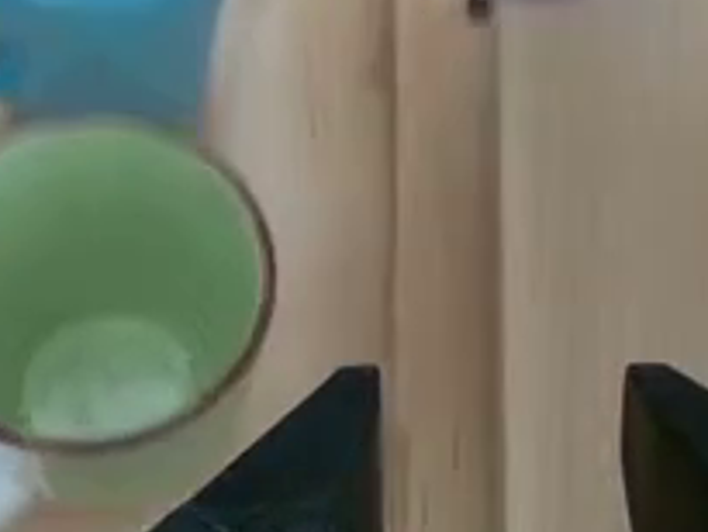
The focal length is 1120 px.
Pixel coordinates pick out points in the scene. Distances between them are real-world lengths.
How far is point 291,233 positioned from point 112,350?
3.03 inches

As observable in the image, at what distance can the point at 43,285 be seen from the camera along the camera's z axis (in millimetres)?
329

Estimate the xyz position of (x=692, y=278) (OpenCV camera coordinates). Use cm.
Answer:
(11.2, 0.4, 36.4)

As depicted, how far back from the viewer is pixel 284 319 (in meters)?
0.385

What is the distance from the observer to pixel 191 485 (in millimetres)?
359

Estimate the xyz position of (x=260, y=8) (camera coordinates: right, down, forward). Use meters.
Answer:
(-0.036, -0.102, 0.440)

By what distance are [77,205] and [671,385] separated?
233 millimetres

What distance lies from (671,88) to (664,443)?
1.069ft

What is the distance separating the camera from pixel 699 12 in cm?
40.8

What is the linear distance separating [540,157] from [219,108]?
123 millimetres

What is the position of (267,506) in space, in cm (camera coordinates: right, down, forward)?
(-0.6, 1.6, 7.5)

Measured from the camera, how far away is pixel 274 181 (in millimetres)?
408

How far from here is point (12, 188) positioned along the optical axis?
11.36 inches

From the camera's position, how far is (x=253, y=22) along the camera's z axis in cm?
43.6

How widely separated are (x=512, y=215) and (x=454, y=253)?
0.043m

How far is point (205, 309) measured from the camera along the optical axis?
13.01 inches

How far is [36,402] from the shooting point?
13.93 inches
